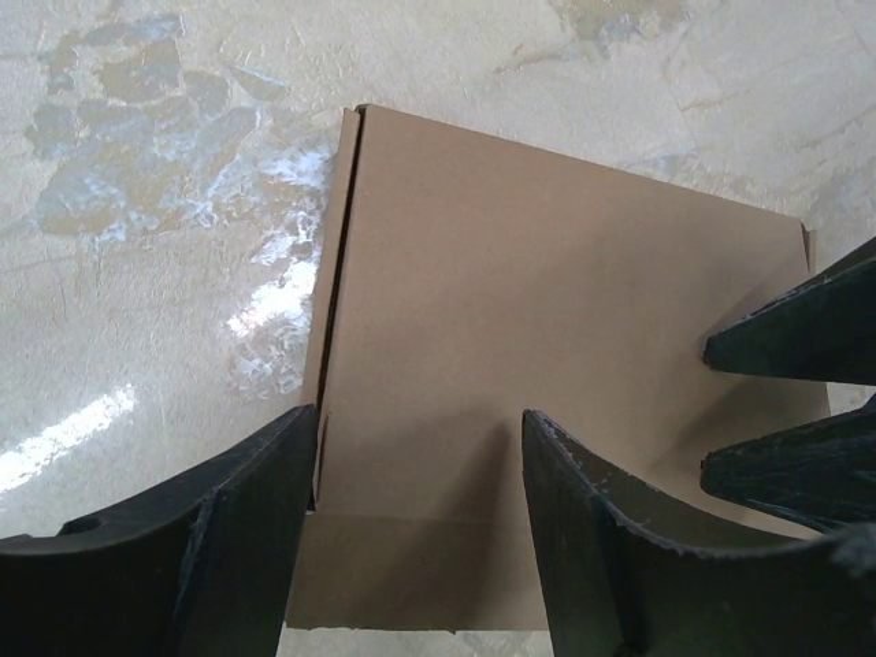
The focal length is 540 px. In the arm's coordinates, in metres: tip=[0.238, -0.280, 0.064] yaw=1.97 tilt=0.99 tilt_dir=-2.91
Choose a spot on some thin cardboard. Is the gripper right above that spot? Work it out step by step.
Thin cardboard: at (507, 277)
Spot straight below the gripper: (412, 420)
Gap right in the image ≈ 0.034 m
Gap up in the image ≈ 0.047 m
Image right, in the arm's axes = (cos(yaw), sin(yaw)) = (cos(1.97), sin(1.97)) = (-0.389, 0.921)
Image up, in the arm's axes = (-sin(yaw), cos(yaw)) = (-0.921, -0.389)
Move = gap right × image right + gap up × image up = 0.034 × (-0.389, 0.921) + 0.047 × (-0.921, -0.389) = (-0.057, 0.013) m
Target = tip + move = (0.238, -0.280) + (-0.057, 0.013) = (0.181, -0.267) m
Length of the move = √((-0.057)² + 0.013²) = 0.058 m
Lined up (within 0.02 m)? 0.058 ≥ 0.02, so no
